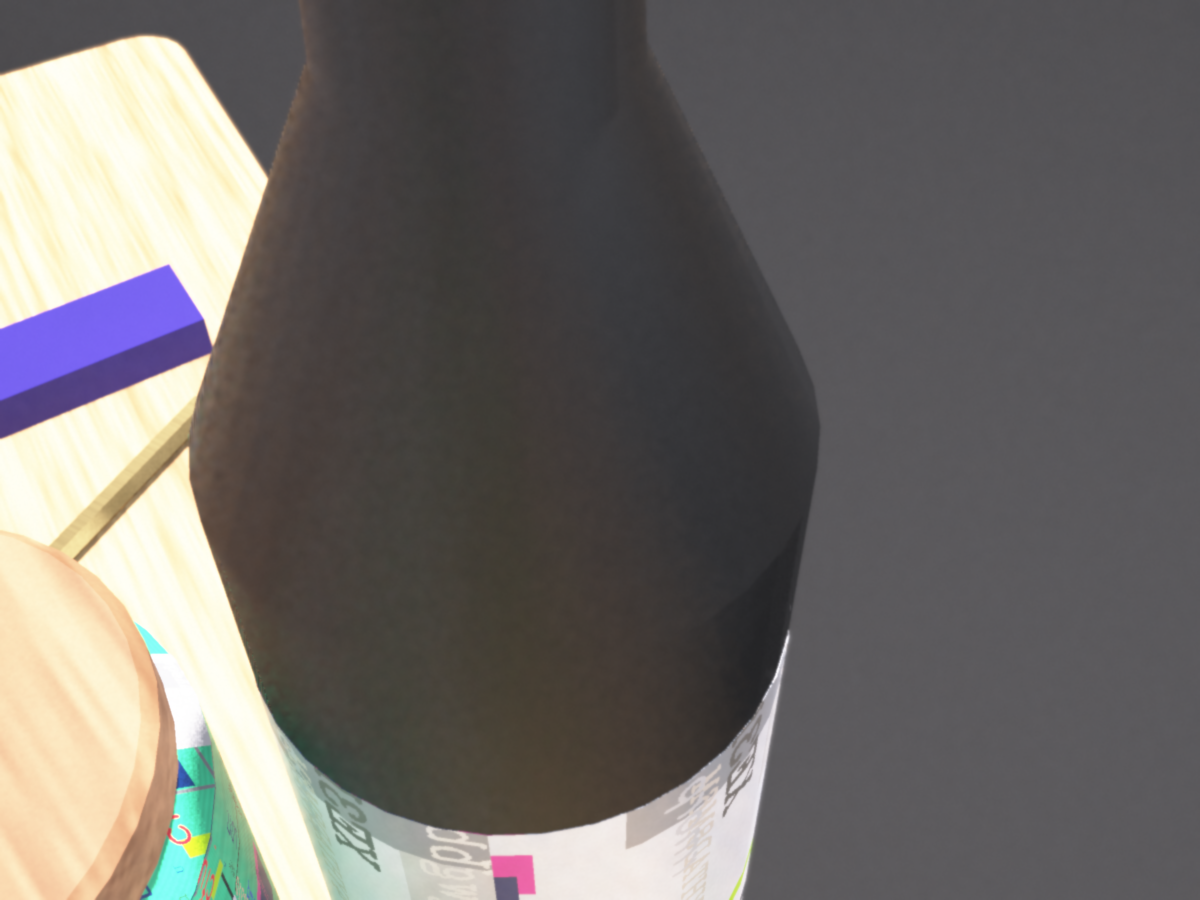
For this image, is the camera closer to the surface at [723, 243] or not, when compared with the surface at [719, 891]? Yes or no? Yes
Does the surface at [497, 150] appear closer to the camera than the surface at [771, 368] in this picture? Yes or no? Yes
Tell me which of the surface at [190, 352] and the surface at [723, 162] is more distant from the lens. surface at [723, 162]
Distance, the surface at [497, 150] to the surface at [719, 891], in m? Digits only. 0.141
